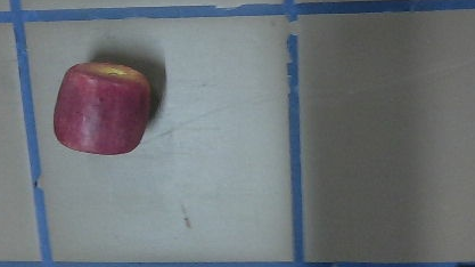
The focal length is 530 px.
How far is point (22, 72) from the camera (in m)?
0.47
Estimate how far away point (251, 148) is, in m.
0.47
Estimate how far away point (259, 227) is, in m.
0.49
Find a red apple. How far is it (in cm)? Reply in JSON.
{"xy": [104, 98], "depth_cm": 41.1}
